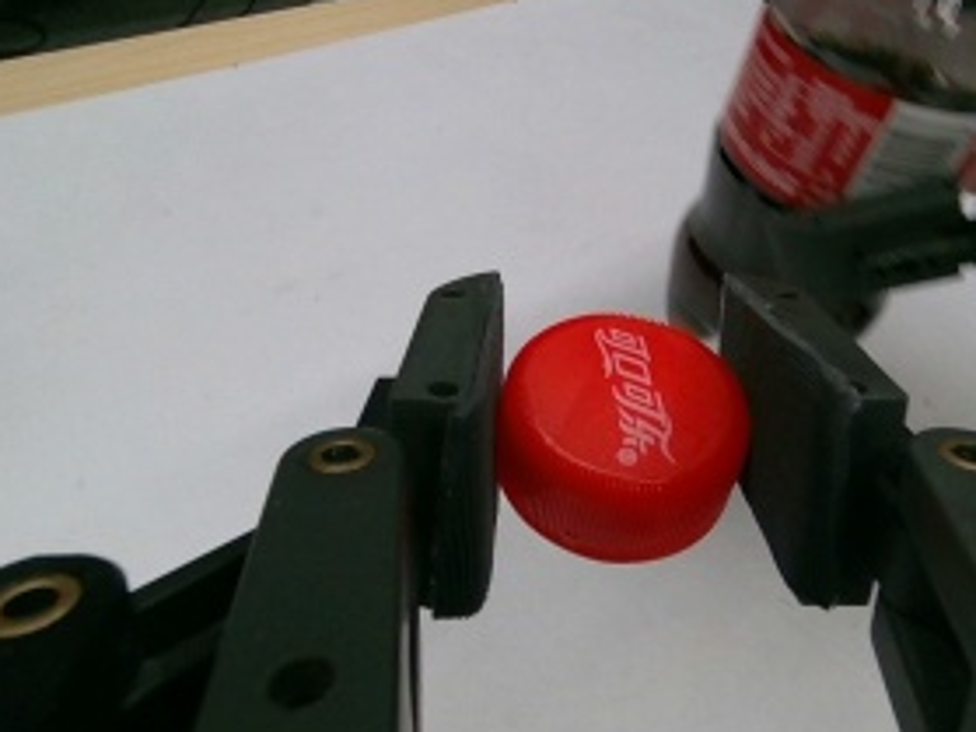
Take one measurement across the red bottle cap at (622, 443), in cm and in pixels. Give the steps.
Actual span ≈ 3.2 cm
Edges: (622, 316), (622, 562)
Apparent span = 562 - 316 = 246 px
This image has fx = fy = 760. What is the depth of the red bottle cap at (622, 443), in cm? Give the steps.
Distance = focal length · actual span / apparent span = 760 · 3.2 / 246 = 9.9 cm
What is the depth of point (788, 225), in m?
0.17
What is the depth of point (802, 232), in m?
0.17
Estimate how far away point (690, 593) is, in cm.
24.3
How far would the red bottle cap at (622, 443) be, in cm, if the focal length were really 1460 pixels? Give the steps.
Distance = focal length · actual span / apparent span = 1460 · 3.2 / 246 = 19.0 cm
